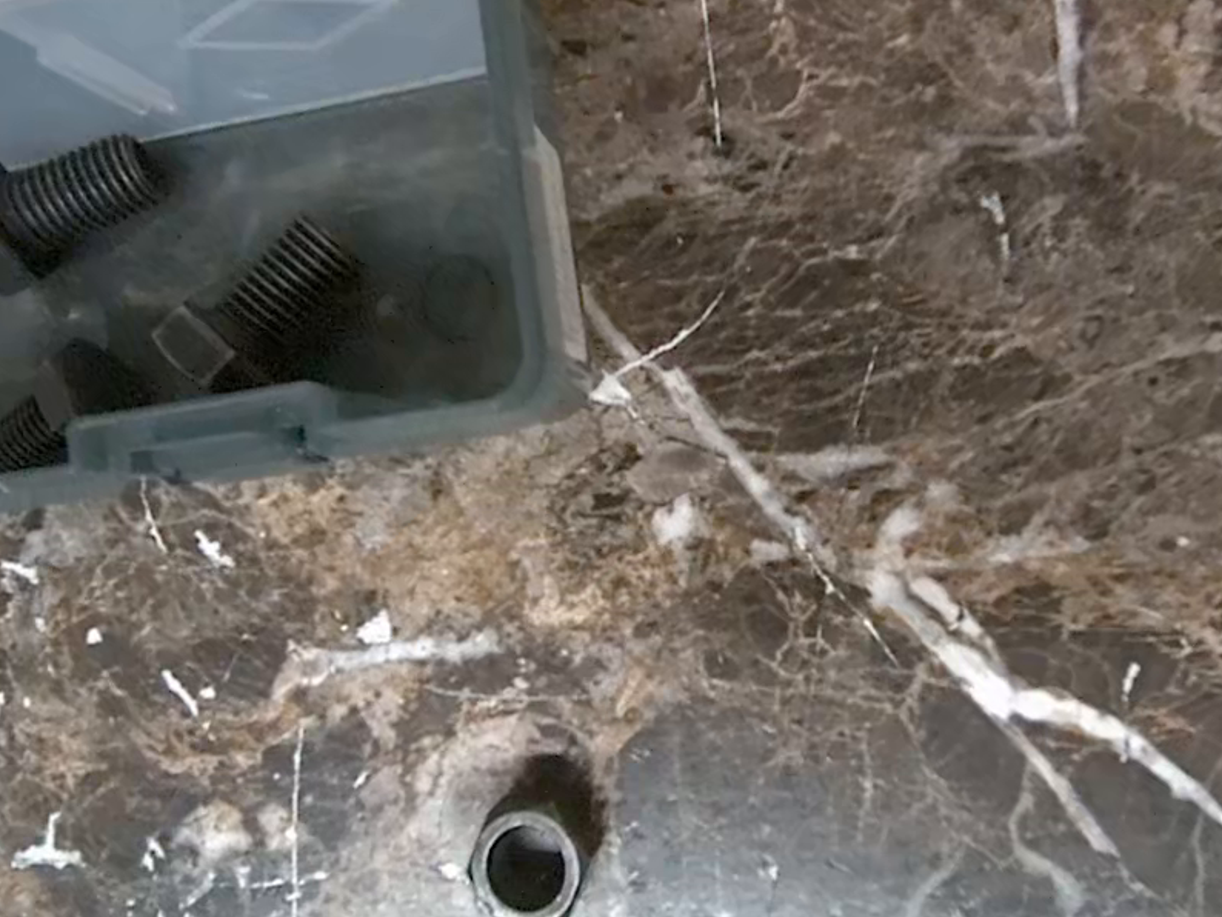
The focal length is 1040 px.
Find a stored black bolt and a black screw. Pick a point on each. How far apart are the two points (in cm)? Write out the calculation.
Stored black bolt: pixel (22, 213), depth ≈ 18.9 cm
Black screw: pixel (248, 342), depth ≈ 18.5 cm
Offset in the image plane ≈ 4.9 cm
Depth offset = 18.9 − 18.5 = 0.4 cm
Straight-line distance = √(offset in the image plane² + depth offset²) = √(4.9² + 0.4²) = 4.9 cm
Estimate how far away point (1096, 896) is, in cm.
18.9
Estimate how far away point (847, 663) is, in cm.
19.3
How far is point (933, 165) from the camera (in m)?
0.19
